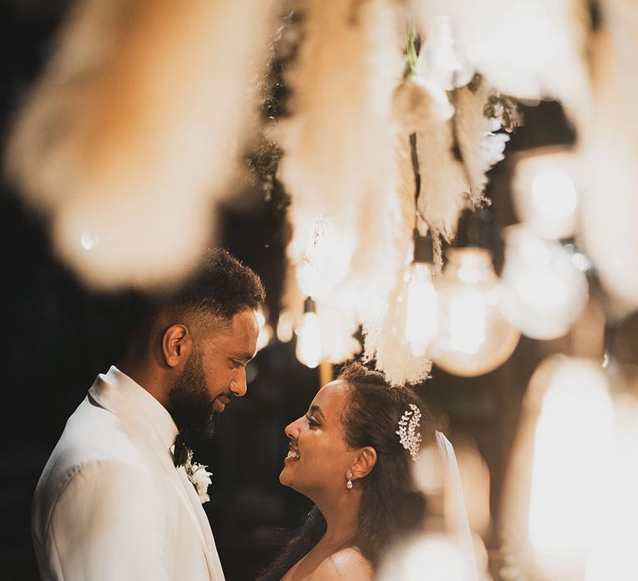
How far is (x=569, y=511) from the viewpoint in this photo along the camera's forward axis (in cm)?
273

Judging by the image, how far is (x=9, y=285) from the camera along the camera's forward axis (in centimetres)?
546

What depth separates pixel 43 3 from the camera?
7.43 ft

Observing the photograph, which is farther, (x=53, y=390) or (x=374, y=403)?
(x=53, y=390)

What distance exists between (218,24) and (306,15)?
0.28 metres

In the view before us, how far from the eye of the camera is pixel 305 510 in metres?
2.85

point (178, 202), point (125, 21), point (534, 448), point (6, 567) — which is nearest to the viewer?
point (125, 21)

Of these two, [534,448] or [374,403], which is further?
[534,448]

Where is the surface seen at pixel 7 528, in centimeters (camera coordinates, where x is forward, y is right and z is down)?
(684, -302, 231)

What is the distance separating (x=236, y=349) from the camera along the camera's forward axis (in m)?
2.16

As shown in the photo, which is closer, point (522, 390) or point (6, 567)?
point (522, 390)

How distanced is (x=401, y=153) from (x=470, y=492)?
286 centimetres

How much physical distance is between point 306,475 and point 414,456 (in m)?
0.39

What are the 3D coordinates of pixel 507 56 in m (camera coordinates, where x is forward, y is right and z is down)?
(2.31, 0.62, -0.77)

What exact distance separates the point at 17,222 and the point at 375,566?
263cm

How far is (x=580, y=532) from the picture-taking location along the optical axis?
268 cm

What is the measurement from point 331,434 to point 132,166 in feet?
3.78

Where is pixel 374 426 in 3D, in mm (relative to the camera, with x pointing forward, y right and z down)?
(2475, 194, 477)

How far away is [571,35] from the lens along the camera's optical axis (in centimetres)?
225

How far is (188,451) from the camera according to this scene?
7.61ft

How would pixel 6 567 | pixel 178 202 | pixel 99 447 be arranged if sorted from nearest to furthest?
1. pixel 99 447
2. pixel 178 202
3. pixel 6 567

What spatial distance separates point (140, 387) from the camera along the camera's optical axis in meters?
2.04

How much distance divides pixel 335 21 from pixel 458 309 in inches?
43.8
